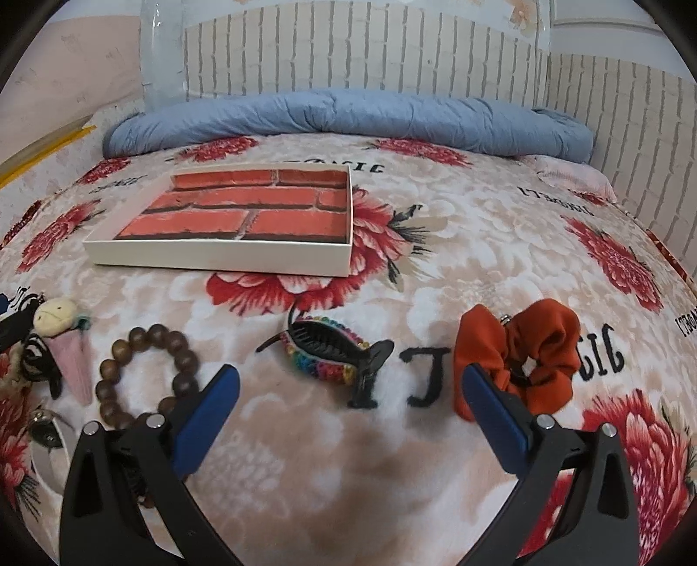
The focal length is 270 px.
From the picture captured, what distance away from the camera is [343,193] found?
14.76 inches

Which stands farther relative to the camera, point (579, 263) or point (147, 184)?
point (147, 184)

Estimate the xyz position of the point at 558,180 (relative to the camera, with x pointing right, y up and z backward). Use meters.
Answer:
(0.665, 0.335, -0.611)

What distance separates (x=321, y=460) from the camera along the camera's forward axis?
0.386ft

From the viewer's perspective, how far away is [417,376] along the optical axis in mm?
166

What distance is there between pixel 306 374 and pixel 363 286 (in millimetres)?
98

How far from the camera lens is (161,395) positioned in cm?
13.6

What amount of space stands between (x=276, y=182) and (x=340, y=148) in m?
0.26

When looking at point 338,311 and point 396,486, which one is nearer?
point 396,486

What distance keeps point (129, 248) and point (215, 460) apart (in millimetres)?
231

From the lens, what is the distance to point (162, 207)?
0.32 meters

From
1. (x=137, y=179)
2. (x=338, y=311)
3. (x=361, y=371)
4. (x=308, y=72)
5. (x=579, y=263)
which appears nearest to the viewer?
(x=361, y=371)

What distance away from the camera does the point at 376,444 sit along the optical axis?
0.423 feet

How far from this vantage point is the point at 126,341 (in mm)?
164

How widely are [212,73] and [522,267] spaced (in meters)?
1.44

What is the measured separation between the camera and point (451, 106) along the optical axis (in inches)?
27.74

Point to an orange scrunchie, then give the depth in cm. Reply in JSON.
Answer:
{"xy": [519, 353], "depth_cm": 13.8}

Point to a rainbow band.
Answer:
(325, 366)

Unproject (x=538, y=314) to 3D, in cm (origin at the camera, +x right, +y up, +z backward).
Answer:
(10.6, -1.6, -12.4)
